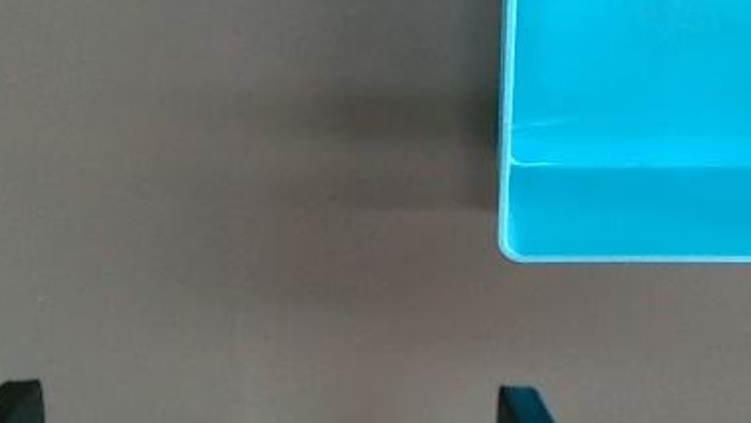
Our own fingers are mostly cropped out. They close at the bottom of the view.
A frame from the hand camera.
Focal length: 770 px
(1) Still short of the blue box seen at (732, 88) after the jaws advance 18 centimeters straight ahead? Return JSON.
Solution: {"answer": true}
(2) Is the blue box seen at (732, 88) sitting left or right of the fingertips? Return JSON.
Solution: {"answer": "right"}
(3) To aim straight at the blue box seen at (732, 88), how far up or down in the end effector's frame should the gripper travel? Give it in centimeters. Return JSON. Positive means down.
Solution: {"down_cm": -4.7}
